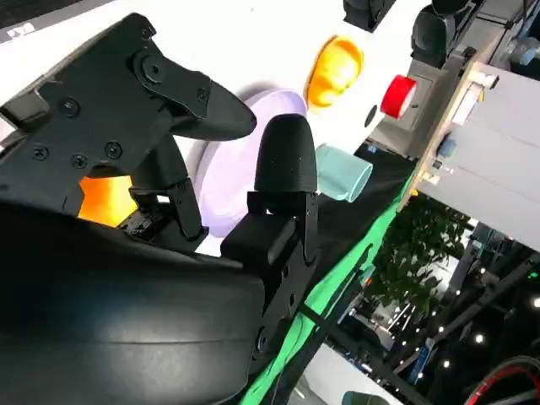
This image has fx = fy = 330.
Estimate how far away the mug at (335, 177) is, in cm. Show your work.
Actual size ≈ 8.0 cm
Opposite edges: (328, 196), (346, 154)
Size in pixels = √((346 - 328)² + (196 - 154)²) = 46 px
Distance from the camera = focal length · actual size / size in pixels = 330 · 8.0 / 46 = 57.4 cm
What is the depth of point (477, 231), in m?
3.860
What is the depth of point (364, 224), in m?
1.043
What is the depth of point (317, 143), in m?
0.574
